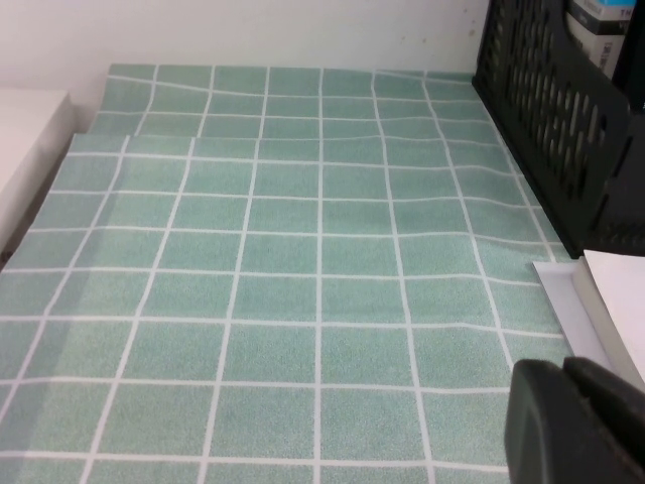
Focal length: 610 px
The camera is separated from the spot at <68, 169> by 16.8 in.
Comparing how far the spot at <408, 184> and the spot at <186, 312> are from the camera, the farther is the spot at <408, 184>.
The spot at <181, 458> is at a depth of 10.5 in.
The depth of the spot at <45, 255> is 14.1 in.
